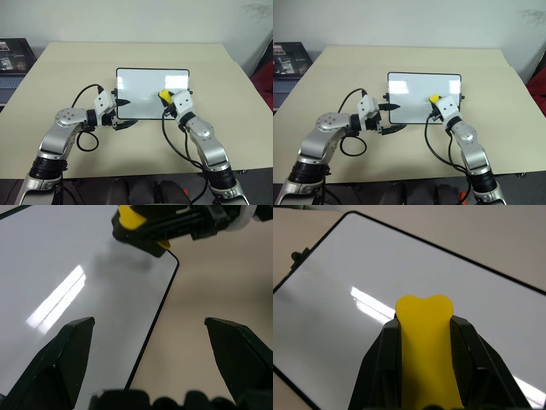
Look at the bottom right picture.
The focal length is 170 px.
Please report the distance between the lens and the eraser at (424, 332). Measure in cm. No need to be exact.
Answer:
9 cm
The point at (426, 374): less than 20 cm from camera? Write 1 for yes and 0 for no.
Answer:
1
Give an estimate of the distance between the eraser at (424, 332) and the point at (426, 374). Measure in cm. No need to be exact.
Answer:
2 cm
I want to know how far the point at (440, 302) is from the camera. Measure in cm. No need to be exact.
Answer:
10 cm
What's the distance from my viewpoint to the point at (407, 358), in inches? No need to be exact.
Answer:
3 in
